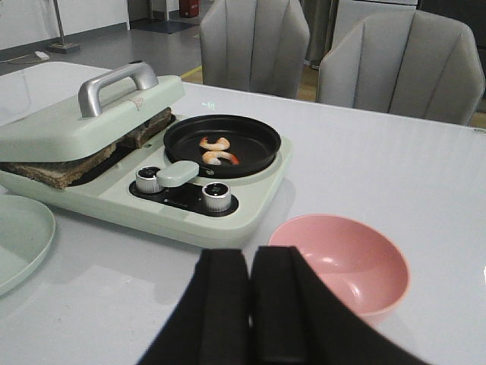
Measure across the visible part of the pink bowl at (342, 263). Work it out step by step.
Actual span ≈ 12.6 cm
Edges: (297, 216), (400, 299)
Span in pixels = √((400 − 297)² + (299 − 216)²) = 132 px
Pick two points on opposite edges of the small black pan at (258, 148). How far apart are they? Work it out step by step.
Actual span ≈ 15.2 cm
Edges: (165, 147), (279, 147)
Span in pixels = 279 − 165 = 114 px
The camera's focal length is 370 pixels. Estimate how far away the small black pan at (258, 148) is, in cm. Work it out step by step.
Distance from the camera = focal length × actual span / span in pixels = 370 × 15.2 / 114 = 49.3 cm
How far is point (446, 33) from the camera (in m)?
1.143
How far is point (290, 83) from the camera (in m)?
1.718
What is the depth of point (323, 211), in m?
0.517
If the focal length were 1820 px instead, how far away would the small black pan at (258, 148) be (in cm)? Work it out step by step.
Distance from the camera = focal length × actual span / span in pixels = 1820 × 15.2 / 114 = 242.7 cm
